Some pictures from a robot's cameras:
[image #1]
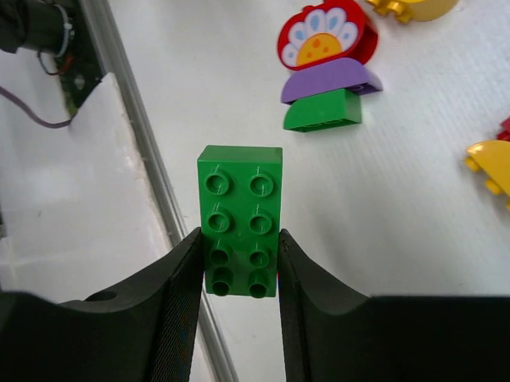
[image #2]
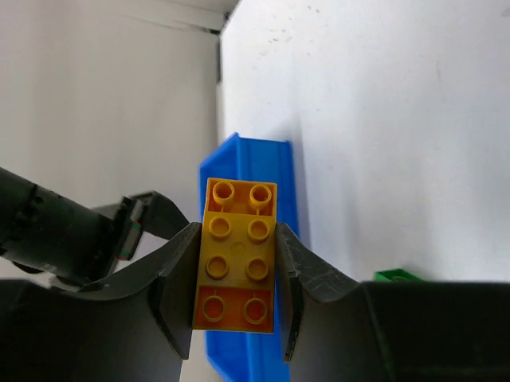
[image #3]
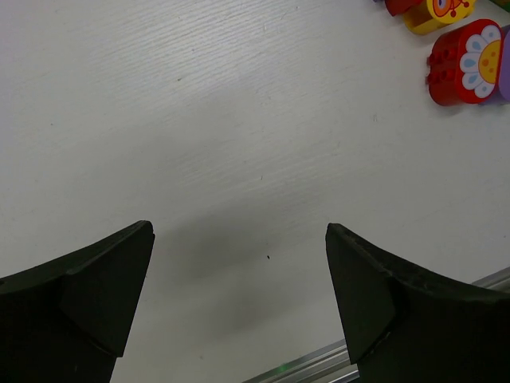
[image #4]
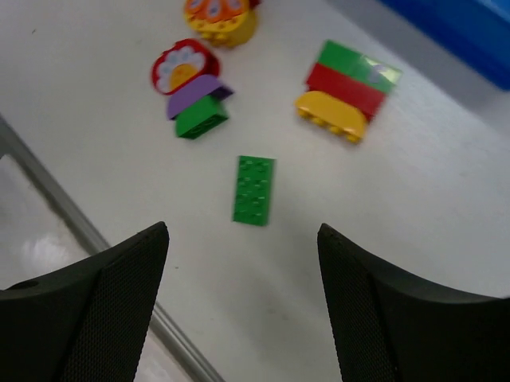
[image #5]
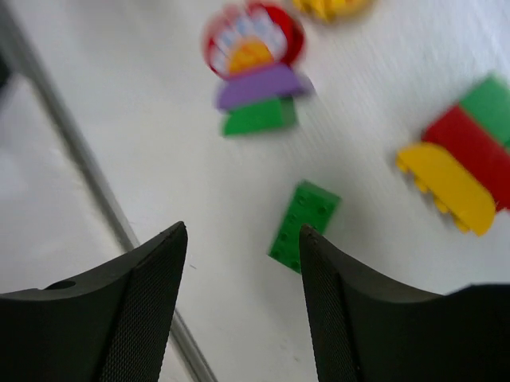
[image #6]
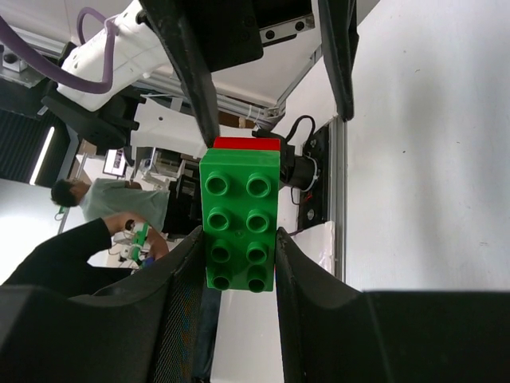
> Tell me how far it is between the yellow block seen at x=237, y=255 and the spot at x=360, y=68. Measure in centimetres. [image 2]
28 centimetres
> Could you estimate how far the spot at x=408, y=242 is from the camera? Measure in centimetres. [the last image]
37 centimetres
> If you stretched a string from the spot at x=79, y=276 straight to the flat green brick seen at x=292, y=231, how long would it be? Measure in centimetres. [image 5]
16 centimetres
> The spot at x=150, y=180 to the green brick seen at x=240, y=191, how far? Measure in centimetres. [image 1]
29 centimetres
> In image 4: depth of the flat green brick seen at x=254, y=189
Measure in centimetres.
29 centimetres
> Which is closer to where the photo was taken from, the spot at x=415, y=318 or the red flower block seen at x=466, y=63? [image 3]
the spot at x=415, y=318
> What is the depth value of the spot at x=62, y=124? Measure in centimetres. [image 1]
49 centimetres
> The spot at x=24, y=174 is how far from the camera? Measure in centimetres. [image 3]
26 centimetres
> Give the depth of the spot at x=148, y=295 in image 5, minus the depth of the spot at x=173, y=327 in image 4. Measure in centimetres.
-26 centimetres
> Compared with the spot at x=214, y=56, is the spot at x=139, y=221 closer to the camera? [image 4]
nope
